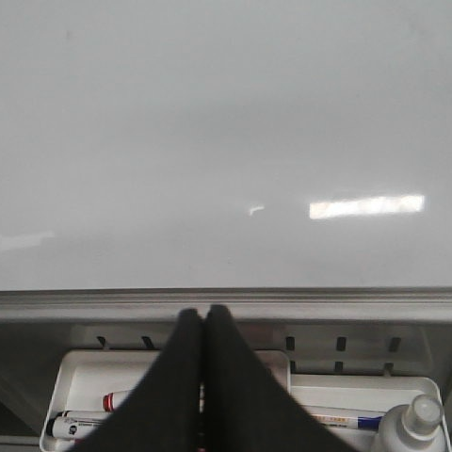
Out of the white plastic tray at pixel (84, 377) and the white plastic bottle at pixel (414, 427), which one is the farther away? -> white plastic tray
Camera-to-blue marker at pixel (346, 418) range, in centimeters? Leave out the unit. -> 35.6
